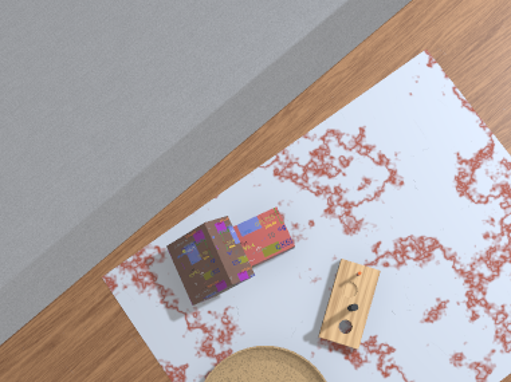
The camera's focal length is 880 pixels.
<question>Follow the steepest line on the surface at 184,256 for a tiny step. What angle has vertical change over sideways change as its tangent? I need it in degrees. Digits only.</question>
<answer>42</answer>
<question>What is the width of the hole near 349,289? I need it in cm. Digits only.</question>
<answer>2.1</answer>
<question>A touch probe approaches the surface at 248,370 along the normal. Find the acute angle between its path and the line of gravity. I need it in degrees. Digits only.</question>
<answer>1</answer>
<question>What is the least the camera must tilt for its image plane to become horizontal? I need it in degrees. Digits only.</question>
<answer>9</answer>
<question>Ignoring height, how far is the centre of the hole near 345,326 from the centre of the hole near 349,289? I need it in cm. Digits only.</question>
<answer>5.0</answer>
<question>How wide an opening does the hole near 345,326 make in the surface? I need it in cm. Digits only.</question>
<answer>1.8</answer>
